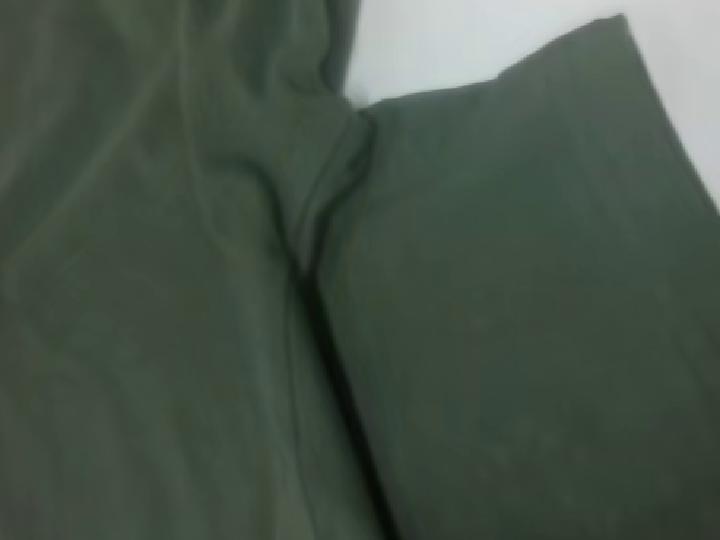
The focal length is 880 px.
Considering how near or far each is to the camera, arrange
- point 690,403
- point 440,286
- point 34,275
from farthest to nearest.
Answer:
point 34,275, point 440,286, point 690,403

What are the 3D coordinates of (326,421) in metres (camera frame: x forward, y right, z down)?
(0.230, -0.009, 0.039)

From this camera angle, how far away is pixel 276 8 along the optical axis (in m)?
0.269

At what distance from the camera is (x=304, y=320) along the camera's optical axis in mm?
239

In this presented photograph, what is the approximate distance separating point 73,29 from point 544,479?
215 millimetres

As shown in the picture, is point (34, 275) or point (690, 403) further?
point (34, 275)

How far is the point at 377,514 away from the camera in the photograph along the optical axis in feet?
0.722

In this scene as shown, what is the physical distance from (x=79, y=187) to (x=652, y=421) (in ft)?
0.616

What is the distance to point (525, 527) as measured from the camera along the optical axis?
210 mm

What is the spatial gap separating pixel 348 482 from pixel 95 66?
0.541 ft

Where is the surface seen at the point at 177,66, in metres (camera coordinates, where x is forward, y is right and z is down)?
(0.282, -0.057, -0.064)

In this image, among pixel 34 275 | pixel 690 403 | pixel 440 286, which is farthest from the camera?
pixel 34 275

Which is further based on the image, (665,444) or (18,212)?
(18,212)

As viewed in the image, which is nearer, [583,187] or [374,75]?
[583,187]

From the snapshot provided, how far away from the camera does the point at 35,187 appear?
29.4 centimetres

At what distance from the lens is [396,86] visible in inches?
10.15

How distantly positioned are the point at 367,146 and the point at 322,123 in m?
0.014

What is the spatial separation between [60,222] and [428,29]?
130 mm

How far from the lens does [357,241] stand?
24.1cm

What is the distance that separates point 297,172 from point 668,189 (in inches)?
3.84

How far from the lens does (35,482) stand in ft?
0.864

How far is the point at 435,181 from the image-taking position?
9.42 inches

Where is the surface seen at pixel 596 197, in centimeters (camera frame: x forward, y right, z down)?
(22.2, 5.9, -1.8)
